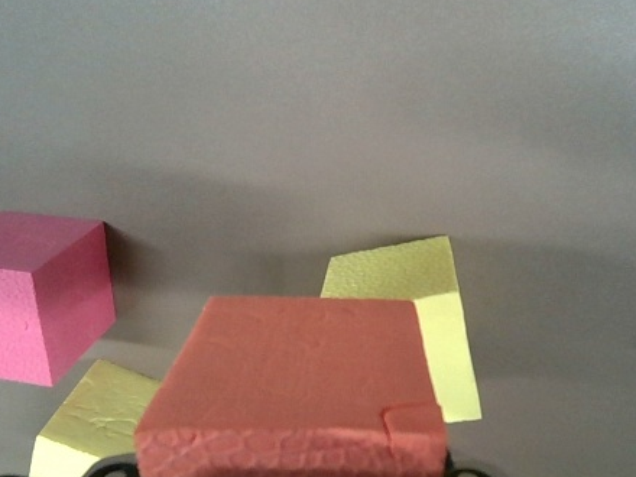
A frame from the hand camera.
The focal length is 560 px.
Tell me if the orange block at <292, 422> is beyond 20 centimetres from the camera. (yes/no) No.
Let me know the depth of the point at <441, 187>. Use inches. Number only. 10.3
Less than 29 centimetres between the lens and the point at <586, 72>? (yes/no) Yes.
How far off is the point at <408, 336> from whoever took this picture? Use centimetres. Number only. 14.0
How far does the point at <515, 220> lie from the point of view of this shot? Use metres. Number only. 0.263
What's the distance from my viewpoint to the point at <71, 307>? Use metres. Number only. 0.273
